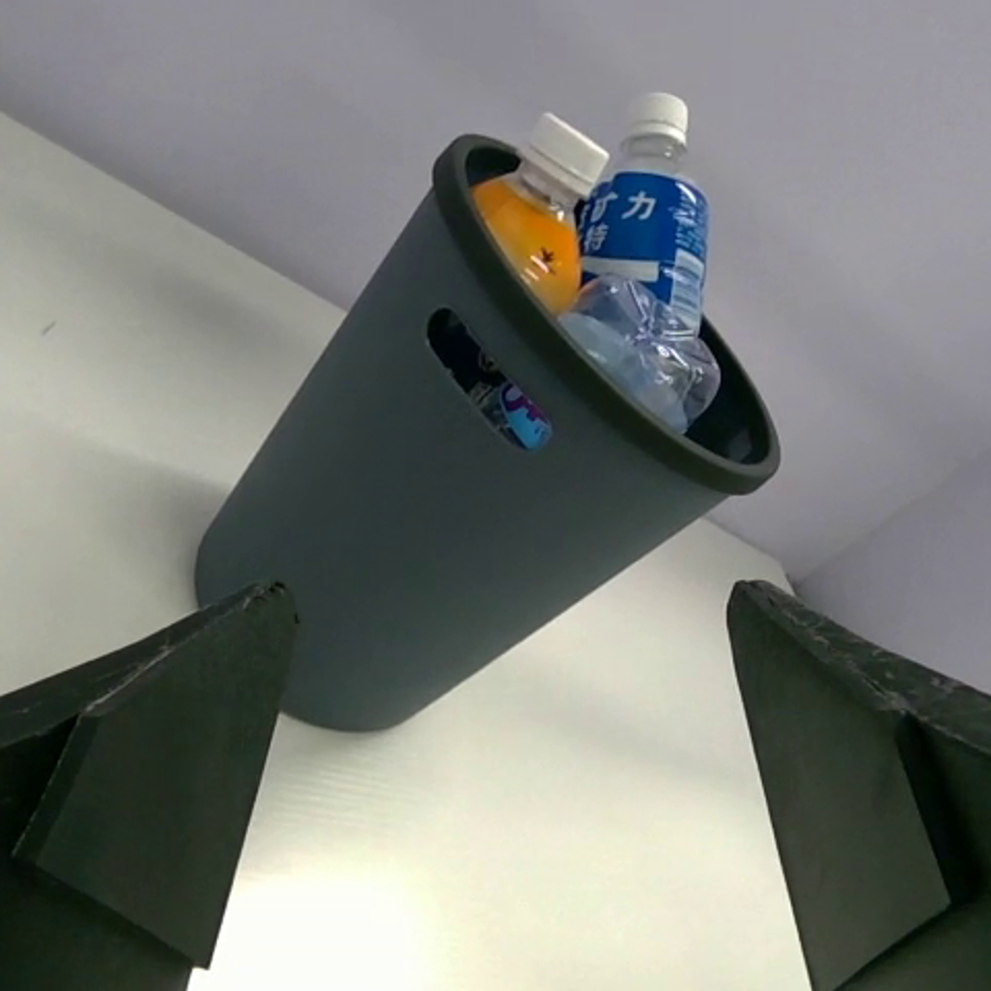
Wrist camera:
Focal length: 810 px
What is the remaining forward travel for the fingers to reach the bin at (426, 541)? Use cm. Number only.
11.6

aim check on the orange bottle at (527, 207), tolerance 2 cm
No.

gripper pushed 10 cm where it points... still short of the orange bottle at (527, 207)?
Yes.

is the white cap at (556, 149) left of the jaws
No.

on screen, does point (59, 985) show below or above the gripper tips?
Below.

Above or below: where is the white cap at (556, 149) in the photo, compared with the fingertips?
Above.

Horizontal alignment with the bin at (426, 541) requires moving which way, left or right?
left

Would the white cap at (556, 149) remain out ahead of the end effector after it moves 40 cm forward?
No.

